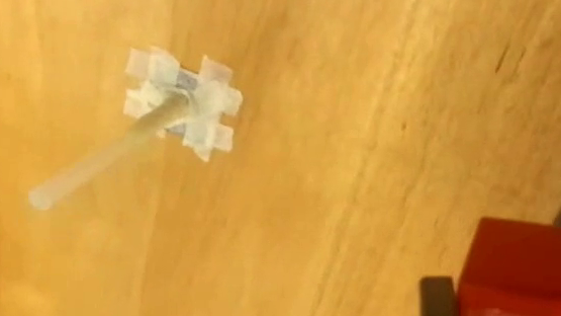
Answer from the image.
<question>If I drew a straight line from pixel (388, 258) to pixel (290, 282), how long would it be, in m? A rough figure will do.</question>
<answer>0.05 m.</answer>
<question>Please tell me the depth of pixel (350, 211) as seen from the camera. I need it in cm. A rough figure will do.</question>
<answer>33 cm.</answer>
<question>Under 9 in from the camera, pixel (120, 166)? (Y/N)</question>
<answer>N.</answer>
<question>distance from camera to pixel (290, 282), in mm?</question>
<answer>362 mm.</answer>
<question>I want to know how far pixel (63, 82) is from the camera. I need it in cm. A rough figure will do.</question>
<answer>34 cm.</answer>
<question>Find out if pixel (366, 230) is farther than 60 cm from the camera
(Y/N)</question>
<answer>N.</answer>
